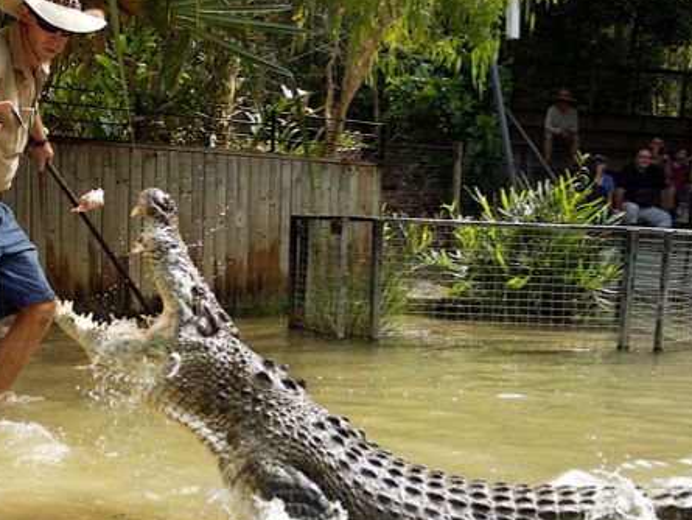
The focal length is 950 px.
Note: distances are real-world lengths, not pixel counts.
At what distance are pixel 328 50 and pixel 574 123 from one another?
595 cm

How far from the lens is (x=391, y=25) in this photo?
7.86m

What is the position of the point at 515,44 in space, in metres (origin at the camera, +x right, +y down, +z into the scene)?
(3.20, -4.04, 17.83)

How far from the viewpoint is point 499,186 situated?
48.2ft

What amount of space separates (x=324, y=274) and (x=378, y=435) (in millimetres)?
2985

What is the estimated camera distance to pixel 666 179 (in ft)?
41.6

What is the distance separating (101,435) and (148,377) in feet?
3.84

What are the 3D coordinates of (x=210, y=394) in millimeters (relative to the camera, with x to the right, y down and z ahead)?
(-423, 433, 3114)

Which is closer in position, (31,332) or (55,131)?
(31,332)

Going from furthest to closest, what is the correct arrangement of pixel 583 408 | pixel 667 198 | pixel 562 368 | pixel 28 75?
pixel 667 198
pixel 562 368
pixel 583 408
pixel 28 75

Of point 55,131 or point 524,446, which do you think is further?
point 55,131

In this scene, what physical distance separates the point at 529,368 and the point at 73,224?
3.84 m

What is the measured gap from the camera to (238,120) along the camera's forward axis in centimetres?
956

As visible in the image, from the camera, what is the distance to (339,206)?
32.6 ft

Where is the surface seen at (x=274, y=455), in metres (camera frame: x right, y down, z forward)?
(-0.22, 0.60, 2.96)

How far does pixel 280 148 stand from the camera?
9.85m

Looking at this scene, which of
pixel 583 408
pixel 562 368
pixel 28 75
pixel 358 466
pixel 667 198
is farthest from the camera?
pixel 667 198

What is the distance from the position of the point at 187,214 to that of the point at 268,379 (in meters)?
5.70

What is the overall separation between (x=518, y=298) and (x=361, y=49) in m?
3.21

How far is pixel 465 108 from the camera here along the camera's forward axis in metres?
15.3

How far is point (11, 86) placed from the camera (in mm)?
3912

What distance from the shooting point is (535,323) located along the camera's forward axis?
24.4 ft
